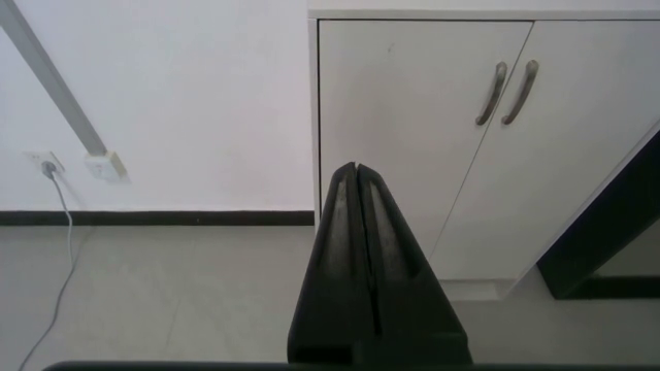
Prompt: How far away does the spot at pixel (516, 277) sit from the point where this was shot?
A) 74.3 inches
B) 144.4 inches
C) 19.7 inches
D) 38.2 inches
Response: D) 38.2 inches

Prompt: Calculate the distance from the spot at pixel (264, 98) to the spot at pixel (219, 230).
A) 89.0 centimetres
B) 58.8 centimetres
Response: B) 58.8 centimetres

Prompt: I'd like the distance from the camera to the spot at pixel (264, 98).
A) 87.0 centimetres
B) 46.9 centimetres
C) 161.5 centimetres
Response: A) 87.0 centimetres

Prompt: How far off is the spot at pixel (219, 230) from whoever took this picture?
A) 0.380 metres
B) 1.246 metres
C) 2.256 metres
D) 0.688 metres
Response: B) 1.246 metres

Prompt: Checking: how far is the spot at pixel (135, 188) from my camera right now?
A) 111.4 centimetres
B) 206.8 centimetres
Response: A) 111.4 centimetres

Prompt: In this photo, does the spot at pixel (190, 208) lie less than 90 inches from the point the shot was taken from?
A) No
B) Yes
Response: B) Yes

